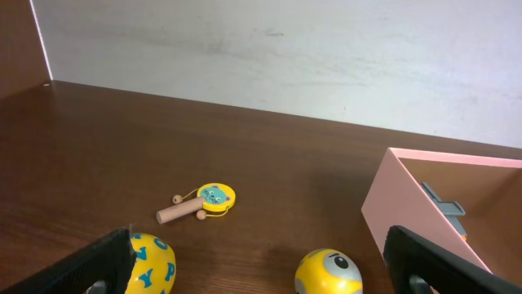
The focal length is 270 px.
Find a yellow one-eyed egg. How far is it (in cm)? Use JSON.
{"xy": [327, 273], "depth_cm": 21.6}
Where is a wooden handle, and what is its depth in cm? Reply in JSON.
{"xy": [178, 211], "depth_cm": 30.7}
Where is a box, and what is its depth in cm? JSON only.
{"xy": [477, 180], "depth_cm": 33.8}
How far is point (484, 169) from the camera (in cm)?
32.7
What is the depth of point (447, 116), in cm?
59.5
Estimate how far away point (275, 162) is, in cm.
44.6
